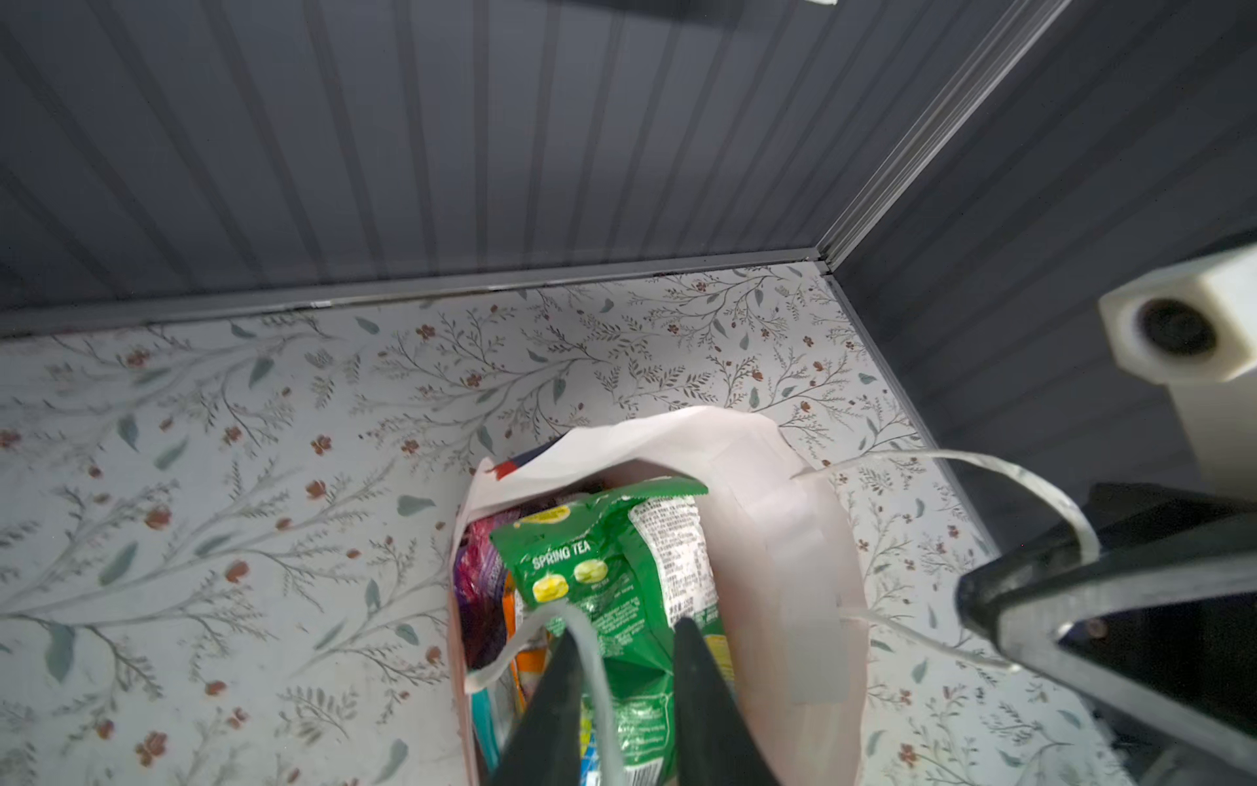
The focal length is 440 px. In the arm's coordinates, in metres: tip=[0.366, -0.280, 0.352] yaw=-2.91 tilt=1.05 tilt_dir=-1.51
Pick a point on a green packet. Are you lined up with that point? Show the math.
Green packet: pixel (613, 552)
Where the gripper would land if lowered straight down: (518, 674)
Gap right in the picture ~ 0.022 m
Gap up in the picture ~ 0.041 m
Picture right, in the arm's axes = (cos(yaw), sin(yaw)) = (cos(-2.91), sin(-2.91)) = (-0.973, -0.230)
Picture up, in the arm's axes = (-sin(yaw), cos(yaw)) = (0.230, -0.973)
Move = gap right * picture right + gap up * picture up = 0.022 * (-0.973, -0.230) + 0.041 * (0.230, -0.973) = (-0.012, -0.045) m
Target = tip + move = (0.366, -0.280) + (-0.012, -0.045) = (0.354, -0.325) m
Length of the move = sqrt((-0.012)**2 + (-0.045)**2) = 0.047 m
Lined up (within 0.02 m)? 0.047 >= 0.02, so no
